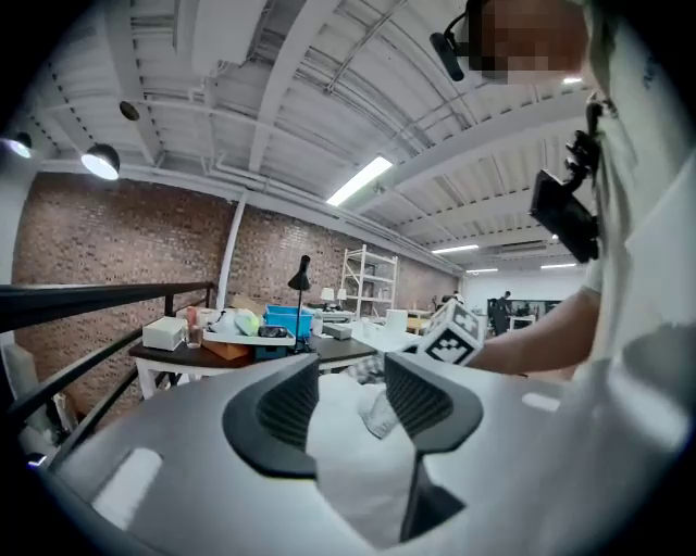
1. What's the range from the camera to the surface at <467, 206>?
roughly 268.5 cm
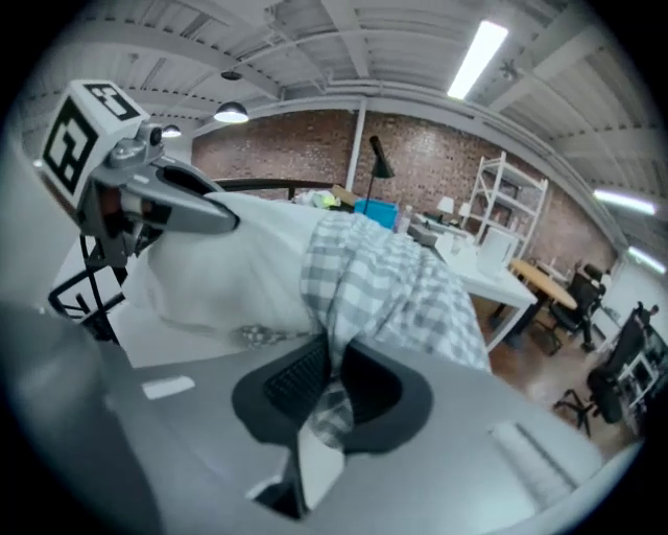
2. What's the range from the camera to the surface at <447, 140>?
roughly 187.4 cm
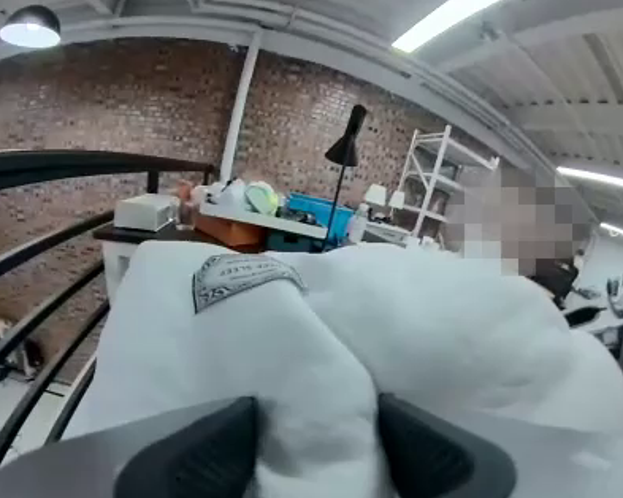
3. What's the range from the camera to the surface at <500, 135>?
roughly 305.6 cm
